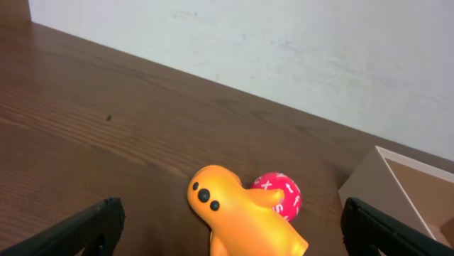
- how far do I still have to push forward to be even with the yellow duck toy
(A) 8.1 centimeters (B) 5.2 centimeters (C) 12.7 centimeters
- A
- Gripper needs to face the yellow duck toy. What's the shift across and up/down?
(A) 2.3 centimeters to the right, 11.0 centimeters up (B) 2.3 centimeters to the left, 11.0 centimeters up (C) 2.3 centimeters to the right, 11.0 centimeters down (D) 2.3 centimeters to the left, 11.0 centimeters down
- C
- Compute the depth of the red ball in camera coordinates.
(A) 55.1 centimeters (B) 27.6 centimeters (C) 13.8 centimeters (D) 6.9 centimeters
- B
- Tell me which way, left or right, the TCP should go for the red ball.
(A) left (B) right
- B
